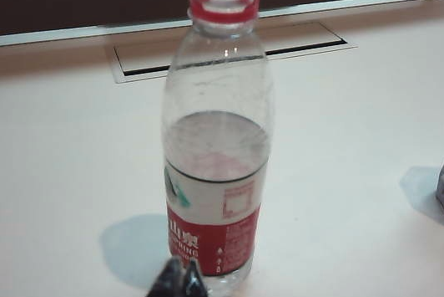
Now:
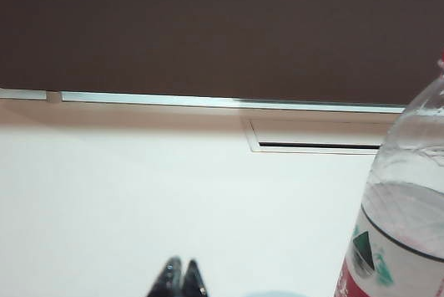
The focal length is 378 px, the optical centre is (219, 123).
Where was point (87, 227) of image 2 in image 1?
out of view
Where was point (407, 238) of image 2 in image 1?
[190, 170]
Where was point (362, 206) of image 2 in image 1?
[163, 144]
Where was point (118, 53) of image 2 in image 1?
out of view
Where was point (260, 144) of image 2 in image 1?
[125, 73]
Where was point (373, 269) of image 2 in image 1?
[176, 196]
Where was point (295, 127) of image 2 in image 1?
[161, 48]
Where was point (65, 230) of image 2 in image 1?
out of view
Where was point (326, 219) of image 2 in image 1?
hidden
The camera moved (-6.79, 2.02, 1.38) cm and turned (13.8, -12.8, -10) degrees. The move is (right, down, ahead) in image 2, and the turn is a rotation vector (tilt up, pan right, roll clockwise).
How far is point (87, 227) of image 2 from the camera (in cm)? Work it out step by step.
Same point in image 1: out of view, so can't triangulate
Depth by eye ≈ 35.8 cm
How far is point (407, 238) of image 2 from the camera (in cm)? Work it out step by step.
Same point in image 1: (190, 170)
Lens distortion: small
Without the rotation = (190, 170) rotated by (-13.8, 12.8, 10) degrees = (259, 269)
Parallax in x = 259 − 407 = -148 px
Pixels from centre = 259 − 219 = 40 px
Depth = (focal length × move right − pixels from centre × move ahead) ÷ parallax = (378 × (-6.79) − 40 × 1.38) ÷ (-148) = (-2566.62 − 55.2) ÷ (-148) = -2621.82 ÷ (-148) = 17.7 cm
